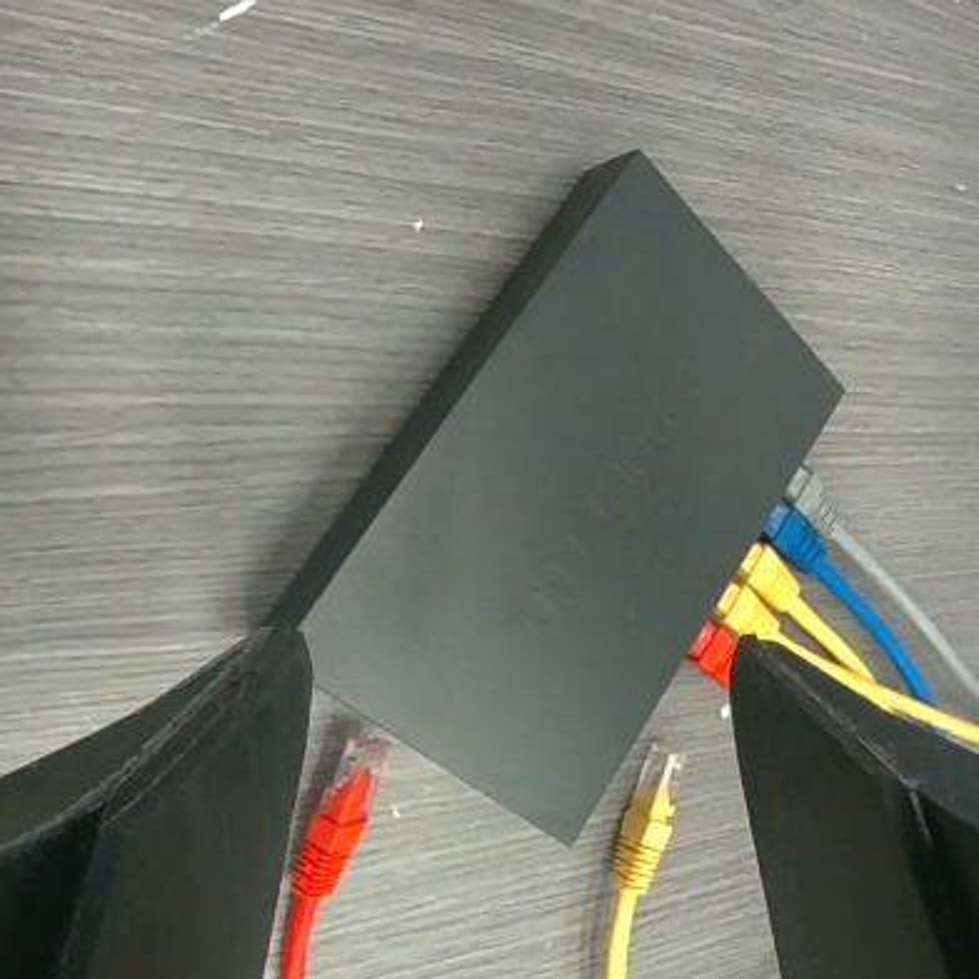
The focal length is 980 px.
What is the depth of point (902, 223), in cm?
33.7
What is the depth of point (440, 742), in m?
0.24
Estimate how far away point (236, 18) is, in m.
0.23
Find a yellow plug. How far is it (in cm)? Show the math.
Position in the image: (648, 822)
Endpoints: (622, 890), (675, 755)
Size in the image = sqrt((675 - 622)^2 + (890 - 755)^2) = 145 px
Physical size: about 4.3 cm
Distance = focal length * physical size / size in the image = 980 * 4.3 / 145 = 29.1 cm
